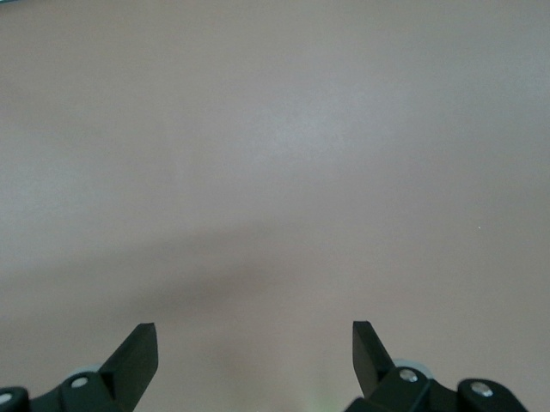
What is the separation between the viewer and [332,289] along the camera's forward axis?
2.210ft

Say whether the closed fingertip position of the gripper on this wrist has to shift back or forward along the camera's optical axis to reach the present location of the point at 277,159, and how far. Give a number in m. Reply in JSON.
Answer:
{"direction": "forward", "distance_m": 0.479}

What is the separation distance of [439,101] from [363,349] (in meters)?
0.634

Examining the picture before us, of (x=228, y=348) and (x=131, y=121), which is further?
(x=228, y=348)

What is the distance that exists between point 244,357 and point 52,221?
1.544 ft

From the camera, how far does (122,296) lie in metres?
0.667

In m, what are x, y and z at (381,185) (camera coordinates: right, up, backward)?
(0.204, 0.042, -0.652)

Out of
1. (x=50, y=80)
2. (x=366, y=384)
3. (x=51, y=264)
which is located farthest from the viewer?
(x=51, y=264)

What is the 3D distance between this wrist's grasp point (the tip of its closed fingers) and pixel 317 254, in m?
0.510

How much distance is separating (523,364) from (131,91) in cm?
97.3

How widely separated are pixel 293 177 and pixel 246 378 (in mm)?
431

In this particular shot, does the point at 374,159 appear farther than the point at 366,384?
Yes

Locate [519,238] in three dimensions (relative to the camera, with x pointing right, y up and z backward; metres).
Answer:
(0.492, -0.063, -0.669)

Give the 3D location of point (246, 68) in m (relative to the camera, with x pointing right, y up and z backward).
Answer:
(-0.058, 0.261, -0.622)

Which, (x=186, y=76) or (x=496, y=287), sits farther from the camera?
(x=496, y=287)

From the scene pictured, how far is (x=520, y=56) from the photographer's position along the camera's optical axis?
2.062 ft

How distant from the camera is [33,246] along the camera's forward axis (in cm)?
65.1

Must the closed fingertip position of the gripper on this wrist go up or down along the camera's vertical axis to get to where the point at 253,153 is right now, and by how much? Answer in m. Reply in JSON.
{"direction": "up", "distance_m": 0.164}

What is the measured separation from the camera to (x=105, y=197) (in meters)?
0.642

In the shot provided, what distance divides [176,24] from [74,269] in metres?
0.514

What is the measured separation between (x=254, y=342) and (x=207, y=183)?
341 mm

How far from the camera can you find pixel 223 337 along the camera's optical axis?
682 millimetres

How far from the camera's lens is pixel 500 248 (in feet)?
2.201

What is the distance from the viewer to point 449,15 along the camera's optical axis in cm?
61.8

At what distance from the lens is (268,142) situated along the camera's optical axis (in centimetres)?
63.9

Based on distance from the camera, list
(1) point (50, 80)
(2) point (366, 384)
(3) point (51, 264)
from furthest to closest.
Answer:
(3) point (51, 264) > (1) point (50, 80) > (2) point (366, 384)

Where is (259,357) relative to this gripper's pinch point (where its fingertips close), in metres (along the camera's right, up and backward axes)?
(-0.025, -0.253, -0.525)
